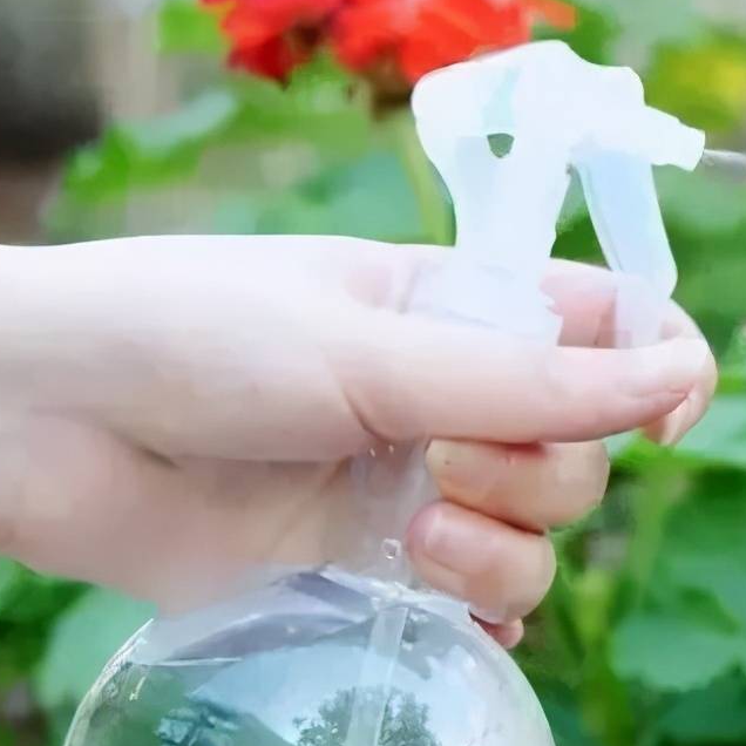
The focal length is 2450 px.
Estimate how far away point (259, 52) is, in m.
0.666
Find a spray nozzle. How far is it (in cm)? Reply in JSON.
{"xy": [527, 181], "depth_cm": 45.7}
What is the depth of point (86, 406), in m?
0.505
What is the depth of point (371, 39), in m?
0.643
